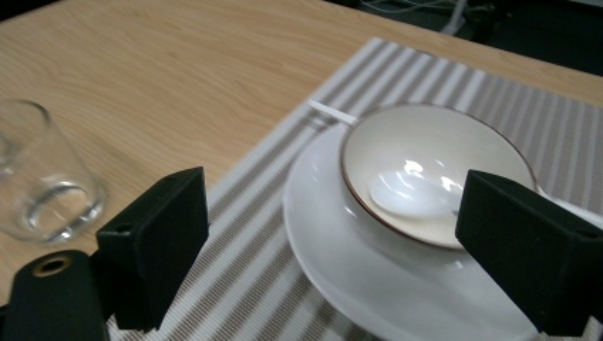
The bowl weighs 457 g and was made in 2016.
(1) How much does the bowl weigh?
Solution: 457 g
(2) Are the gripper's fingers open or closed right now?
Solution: The gripper is open, with a wide gap between its two black fingers.
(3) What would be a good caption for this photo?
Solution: A gripper reaches toward a bowl and plate on a striped placemat.
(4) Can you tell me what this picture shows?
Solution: A robot gripper's black fingers are in front of a table setting with a bowl on a white plate, a striped placemat and a clear glass on a wooden table.
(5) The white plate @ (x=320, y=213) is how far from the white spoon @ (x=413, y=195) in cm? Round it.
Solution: 7
